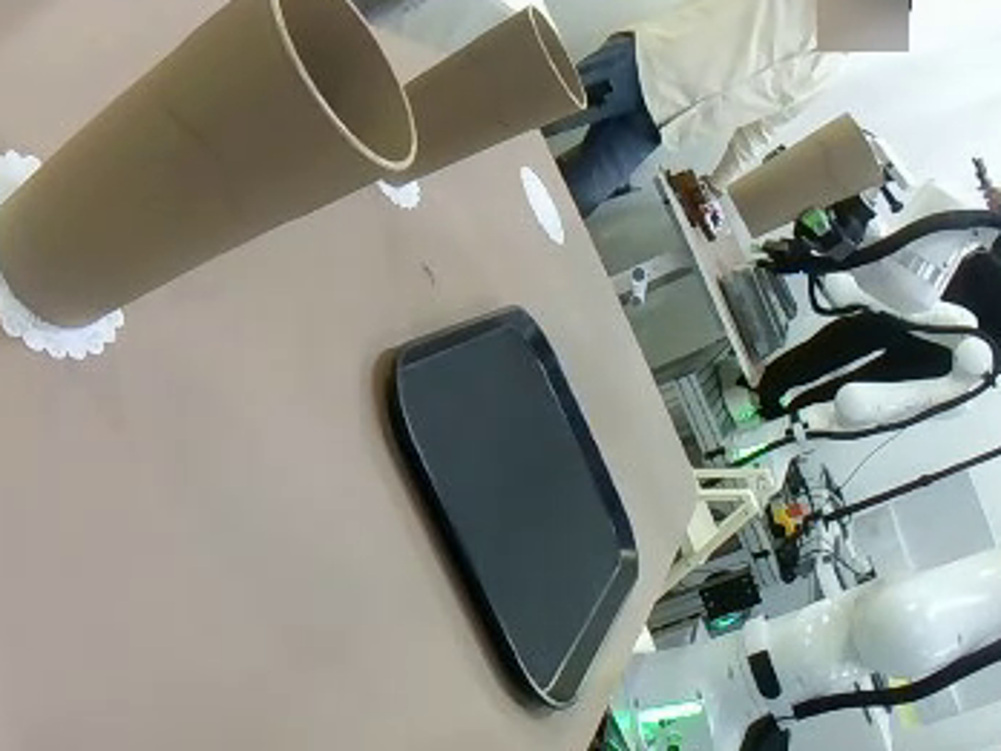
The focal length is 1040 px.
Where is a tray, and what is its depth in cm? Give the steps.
Position in the image: (507, 493)
Edge pixels: (444, 332), (598, 657)
Apparent span = √((598 - 444)² + (657 - 332)²) = 360 px
Physical span ≈ 26.4 cm
Distance = focal length · physical span / apparent span = 1040 · 26.4 / 360 = 76.3 cm
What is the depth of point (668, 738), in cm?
119.7
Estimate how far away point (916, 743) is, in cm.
357.5
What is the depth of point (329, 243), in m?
0.641
